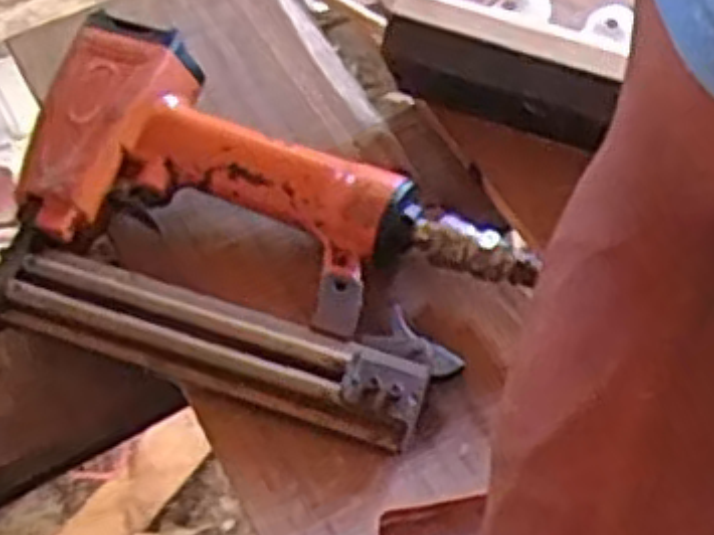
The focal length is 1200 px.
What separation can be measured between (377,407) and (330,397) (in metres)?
0.022

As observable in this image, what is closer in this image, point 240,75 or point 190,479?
point 240,75

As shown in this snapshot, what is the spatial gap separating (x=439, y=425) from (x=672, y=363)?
0.256 m

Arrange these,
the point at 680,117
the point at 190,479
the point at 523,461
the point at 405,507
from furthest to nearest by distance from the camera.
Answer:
the point at 190,479 > the point at 405,507 > the point at 523,461 > the point at 680,117

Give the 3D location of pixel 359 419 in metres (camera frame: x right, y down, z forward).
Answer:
(0.001, 0.066, 0.521)

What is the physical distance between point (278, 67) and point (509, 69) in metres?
0.148

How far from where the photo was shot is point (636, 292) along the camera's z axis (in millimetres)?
285

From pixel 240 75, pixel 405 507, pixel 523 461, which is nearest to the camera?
pixel 523 461

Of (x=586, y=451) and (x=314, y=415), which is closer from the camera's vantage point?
(x=586, y=451)

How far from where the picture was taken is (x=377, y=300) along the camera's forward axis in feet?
1.896

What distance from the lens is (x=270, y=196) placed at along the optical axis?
0.581 metres

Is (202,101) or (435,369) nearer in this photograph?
(435,369)

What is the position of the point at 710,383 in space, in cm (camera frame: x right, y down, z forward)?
(8.5, 2.8, 28.8)

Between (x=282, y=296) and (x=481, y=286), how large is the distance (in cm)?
10.1

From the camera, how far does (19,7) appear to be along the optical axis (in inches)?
82.90

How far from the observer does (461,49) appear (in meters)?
0.611

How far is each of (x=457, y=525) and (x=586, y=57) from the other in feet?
0.780

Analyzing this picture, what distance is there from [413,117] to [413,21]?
67mm

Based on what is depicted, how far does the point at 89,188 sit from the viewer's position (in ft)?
1.909

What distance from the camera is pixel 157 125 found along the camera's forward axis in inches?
23.19

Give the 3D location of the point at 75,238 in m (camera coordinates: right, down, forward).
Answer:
(-0.136, -0.014, 0.582)

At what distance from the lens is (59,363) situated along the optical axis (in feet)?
1.920

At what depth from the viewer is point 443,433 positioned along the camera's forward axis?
0.532 meters
